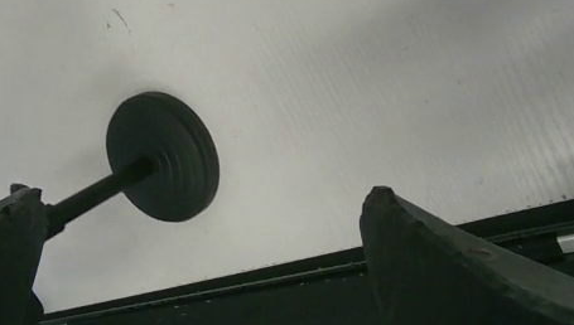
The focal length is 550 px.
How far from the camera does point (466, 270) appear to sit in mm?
98

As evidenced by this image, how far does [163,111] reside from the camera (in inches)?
16.68

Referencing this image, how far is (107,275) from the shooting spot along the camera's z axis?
0.559 m

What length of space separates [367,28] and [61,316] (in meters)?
0.519

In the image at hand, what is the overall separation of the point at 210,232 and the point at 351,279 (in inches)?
4.93

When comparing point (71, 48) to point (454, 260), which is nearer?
point (454, 260)

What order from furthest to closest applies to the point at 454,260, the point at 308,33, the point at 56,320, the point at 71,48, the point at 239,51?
1. the point at 56,320
2. the point at 71,48
3. the point at 239,51
4. the point at 308,33
5. the point at 454,260

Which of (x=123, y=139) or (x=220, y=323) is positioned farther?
(x=220, y=323)

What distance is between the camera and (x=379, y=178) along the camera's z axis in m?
0.370

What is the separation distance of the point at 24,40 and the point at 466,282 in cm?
50.5

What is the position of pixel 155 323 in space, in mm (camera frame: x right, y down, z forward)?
(-133, 162, 544)

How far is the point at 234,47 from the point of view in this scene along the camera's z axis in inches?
15.15

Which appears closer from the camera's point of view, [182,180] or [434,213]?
[434,213]

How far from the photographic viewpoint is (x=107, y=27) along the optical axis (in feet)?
1.423

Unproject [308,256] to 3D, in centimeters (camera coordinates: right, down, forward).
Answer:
(1.4, 7.0, 42.3)

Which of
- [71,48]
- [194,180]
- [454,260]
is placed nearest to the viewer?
[454,260]

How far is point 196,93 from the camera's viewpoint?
0.416 metres

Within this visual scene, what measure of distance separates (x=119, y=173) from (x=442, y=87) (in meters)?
0.241

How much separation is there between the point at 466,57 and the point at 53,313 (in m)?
0.564

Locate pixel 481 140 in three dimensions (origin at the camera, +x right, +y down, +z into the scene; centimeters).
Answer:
(11.0, -1.3, 33.1)

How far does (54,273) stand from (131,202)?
0.209 meters

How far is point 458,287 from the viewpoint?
0.330 feet

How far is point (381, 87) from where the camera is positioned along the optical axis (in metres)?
0.346
